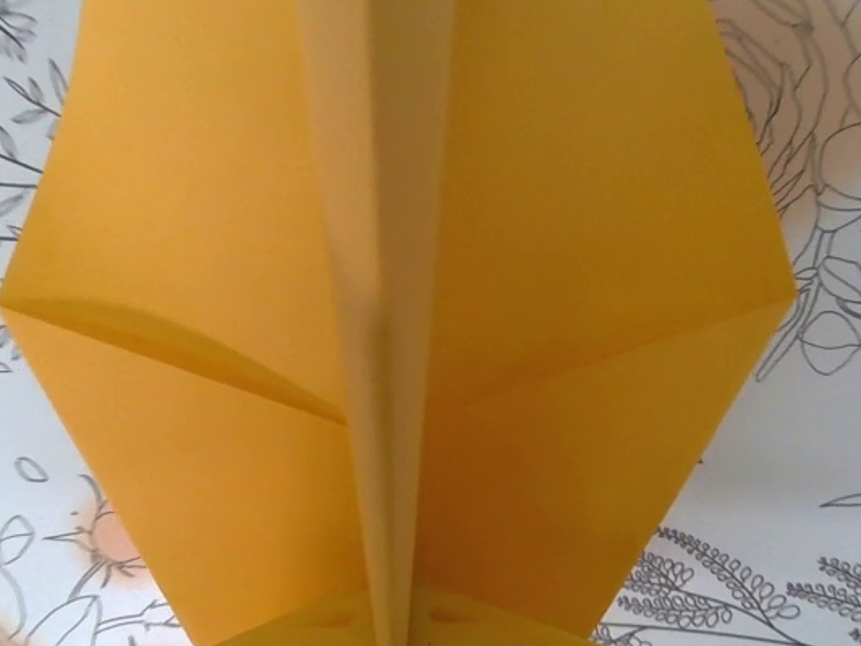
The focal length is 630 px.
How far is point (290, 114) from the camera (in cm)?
7.8
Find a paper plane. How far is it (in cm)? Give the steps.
Pixel: (216, 306)
Endpoints: (28, 357), (756, 357)
Span in the image = 756 - 28 = 728 px
Actual span ≈ 10.1 cm
Distance from the camera = focal length * actual span / span in the image = 630 * 10.1 / 728 = 8.7 cm
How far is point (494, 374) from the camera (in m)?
0.085
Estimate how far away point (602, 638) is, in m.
0.109
